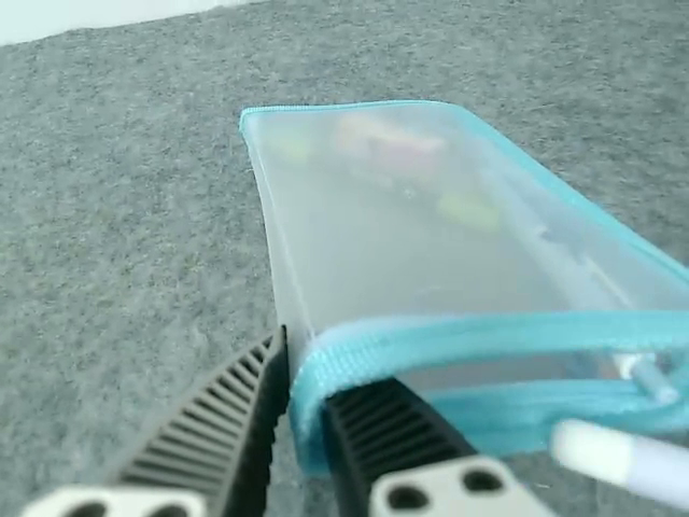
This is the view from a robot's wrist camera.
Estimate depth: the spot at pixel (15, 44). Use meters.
0.380 m

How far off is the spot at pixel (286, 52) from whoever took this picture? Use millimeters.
349 mm

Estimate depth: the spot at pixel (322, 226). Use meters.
0.214 m

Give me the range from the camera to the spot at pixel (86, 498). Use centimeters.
7.1 cm

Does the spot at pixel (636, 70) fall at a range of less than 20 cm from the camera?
No

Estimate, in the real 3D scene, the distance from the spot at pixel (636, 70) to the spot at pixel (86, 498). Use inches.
14.2 in

